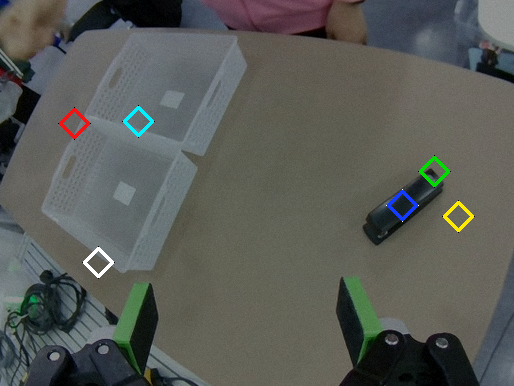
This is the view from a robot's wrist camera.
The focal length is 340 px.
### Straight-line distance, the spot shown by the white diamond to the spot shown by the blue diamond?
approx. 21.2 inches

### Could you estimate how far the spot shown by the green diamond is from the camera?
approx. 15.7 inches

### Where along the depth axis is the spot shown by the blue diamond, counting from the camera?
approx. 15.3 inches

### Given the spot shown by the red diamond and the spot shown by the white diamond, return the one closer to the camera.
the spot shown by the white diamond

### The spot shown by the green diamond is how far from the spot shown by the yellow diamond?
approx. 2.8 inches

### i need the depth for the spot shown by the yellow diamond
approx. 15.8 inches

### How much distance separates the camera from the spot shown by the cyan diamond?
approx. 26.3 inches

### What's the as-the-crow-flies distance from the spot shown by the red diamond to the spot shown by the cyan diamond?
approx. 9.2 inches

